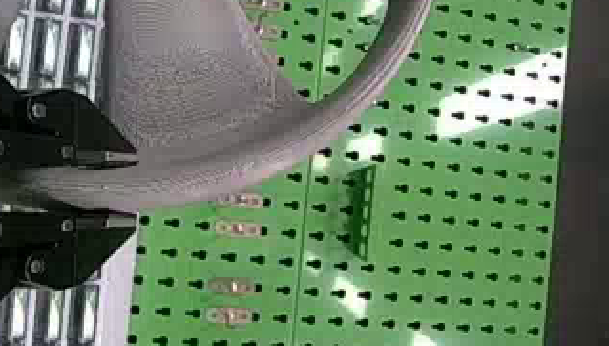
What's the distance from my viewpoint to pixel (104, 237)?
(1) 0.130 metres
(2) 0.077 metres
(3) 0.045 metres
(1)
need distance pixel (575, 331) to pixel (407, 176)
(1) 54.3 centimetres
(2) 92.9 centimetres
(1)
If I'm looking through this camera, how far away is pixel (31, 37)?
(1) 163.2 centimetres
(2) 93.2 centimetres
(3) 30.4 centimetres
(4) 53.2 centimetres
(4)
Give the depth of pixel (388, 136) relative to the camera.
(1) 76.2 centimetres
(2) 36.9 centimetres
(1)
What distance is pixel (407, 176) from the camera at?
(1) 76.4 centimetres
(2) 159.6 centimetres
(1)
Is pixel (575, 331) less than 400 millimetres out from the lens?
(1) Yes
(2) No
(2)
